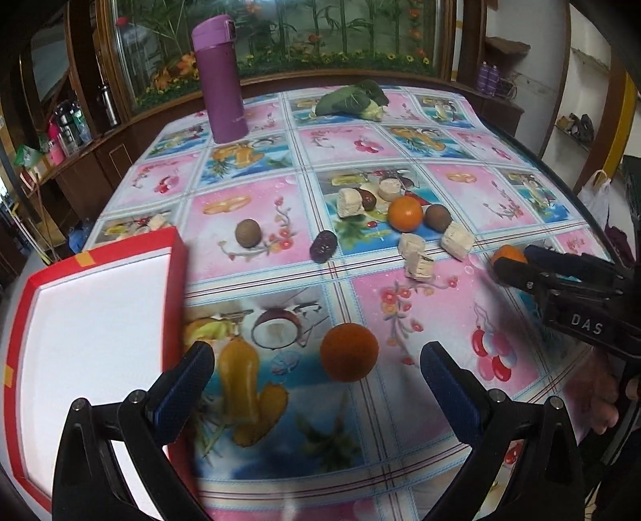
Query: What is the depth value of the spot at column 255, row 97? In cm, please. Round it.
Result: 45 centimeters.
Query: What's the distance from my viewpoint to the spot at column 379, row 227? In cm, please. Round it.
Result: 21 centimeters.
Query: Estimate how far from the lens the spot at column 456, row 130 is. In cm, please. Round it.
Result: 38 centimeters.
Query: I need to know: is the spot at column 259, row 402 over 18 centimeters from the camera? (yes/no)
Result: No.
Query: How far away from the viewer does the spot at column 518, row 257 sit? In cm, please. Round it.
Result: 15 centimeters.
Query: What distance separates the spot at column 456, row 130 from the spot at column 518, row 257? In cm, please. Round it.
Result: 38 centimeters.
